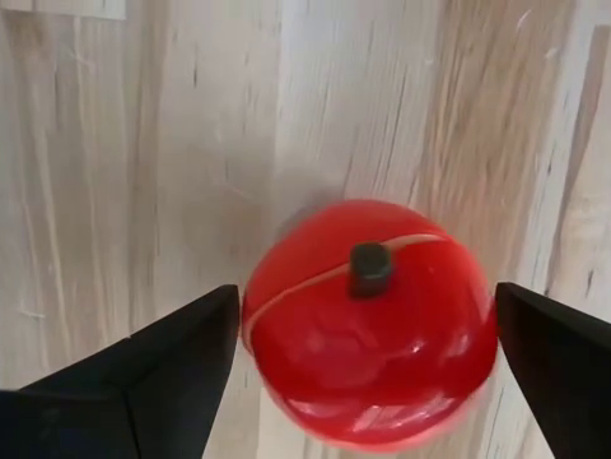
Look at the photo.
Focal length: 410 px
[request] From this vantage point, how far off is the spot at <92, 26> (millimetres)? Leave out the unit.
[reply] 122
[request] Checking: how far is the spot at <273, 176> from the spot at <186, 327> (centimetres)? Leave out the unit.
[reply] 5.8
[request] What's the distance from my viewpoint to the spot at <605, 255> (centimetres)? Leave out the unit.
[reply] 12.3
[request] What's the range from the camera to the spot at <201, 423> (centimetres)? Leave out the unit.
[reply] 8.5
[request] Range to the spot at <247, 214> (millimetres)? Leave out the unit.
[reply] 129
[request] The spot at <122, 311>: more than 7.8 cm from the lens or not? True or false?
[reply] true
